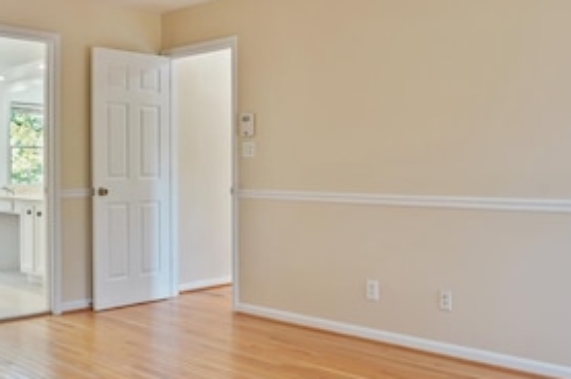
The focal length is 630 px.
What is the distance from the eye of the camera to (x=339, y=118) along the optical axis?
4516 mm

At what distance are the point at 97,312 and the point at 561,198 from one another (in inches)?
134

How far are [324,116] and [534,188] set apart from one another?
1484 mm

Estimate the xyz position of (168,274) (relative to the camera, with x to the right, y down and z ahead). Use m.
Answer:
(-1.07, 0.76, 5.59)

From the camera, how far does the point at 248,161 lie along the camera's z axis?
5061 millimetres

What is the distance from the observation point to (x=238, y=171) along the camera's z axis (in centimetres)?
511

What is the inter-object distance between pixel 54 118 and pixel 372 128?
2434 mm

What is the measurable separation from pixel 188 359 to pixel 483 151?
2.14 metres

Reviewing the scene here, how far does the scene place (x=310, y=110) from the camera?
4.67 metres

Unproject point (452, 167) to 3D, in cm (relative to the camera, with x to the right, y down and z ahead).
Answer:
(99, -14, 402)

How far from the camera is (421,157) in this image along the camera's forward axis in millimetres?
4142

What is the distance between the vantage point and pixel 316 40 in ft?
15.1

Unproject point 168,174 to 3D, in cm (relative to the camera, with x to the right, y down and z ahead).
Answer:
(-106, -14, 555)

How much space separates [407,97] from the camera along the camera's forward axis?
4185 millimetres

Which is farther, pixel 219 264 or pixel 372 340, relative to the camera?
pixel 219 264

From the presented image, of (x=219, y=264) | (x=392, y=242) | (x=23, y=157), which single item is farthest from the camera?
(x=23, y=157)

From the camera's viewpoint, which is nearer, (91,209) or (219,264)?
(91,209)

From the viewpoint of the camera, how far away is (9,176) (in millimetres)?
7649

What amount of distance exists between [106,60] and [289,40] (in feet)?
5.00

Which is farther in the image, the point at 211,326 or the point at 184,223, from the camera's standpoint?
the point at 184,223

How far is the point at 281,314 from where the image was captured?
4.86 metres

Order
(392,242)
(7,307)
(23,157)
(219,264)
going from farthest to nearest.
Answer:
(23,157) > (219,264) > (7,307) > (392,242)

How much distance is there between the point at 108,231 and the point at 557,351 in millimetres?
3284
